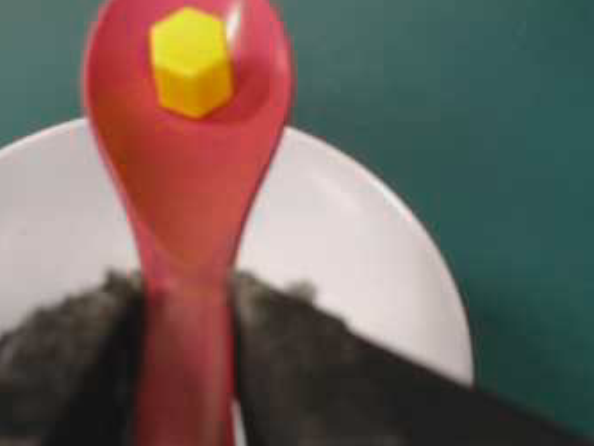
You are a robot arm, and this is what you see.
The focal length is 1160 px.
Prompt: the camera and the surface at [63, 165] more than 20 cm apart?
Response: yes

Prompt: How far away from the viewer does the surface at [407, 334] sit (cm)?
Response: Looks like 29.3 cm.

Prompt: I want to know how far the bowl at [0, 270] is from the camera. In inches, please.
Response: 12.5 in or so.

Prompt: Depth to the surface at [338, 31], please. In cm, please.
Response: 41.9 cm or so.

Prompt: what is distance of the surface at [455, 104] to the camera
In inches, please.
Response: About 15.7 in from the camera.

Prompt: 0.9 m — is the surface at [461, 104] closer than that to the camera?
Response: yes

